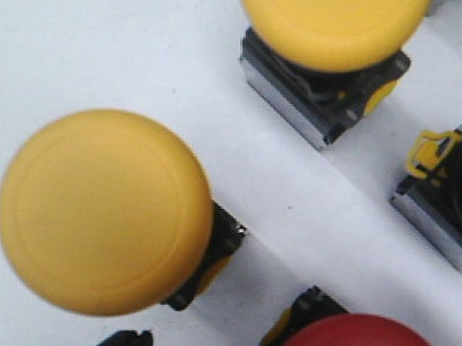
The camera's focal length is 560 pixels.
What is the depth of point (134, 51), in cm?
17.8
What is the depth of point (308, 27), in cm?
10.4
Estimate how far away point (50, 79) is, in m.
0.176
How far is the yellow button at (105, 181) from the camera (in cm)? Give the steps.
Actual span ≈ 3.7 cm
Endpoints: (105, 110), (105, 314)
Span in the image = 314 − 110 = 204 px
Depth = focal length × actual span / span in the image = 560 × 3.7 / 204 = 10.2 cm
